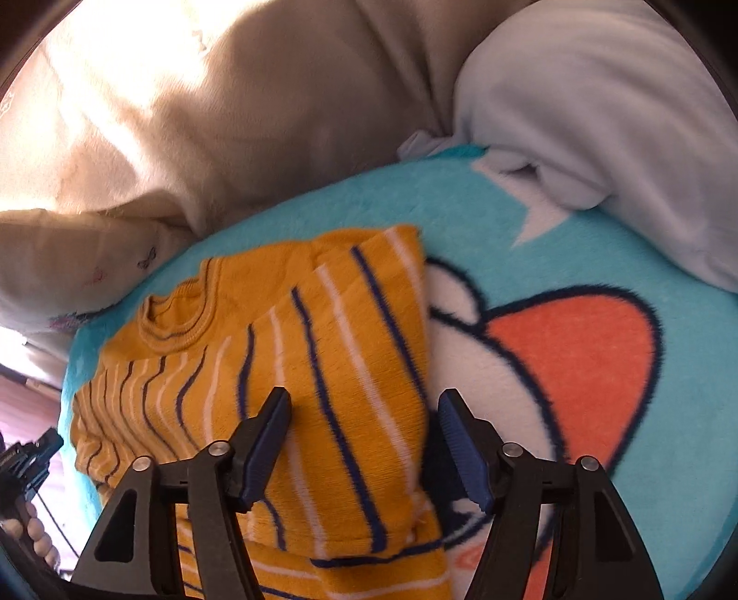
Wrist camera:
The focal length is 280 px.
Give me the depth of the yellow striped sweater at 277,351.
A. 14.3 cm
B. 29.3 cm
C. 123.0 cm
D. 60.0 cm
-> A. 14.3 cm
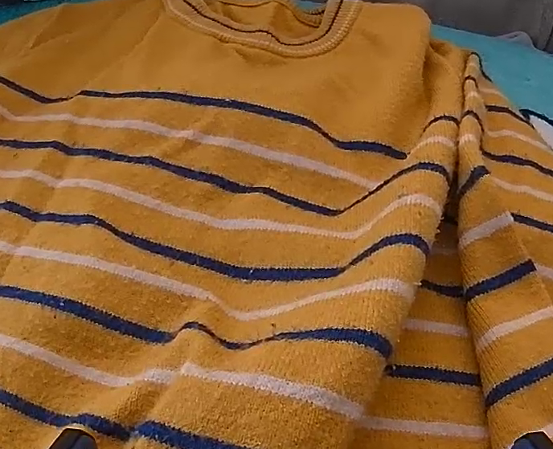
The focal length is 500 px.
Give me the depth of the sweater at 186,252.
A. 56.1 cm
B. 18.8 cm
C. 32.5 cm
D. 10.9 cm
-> B. 18.8 cm
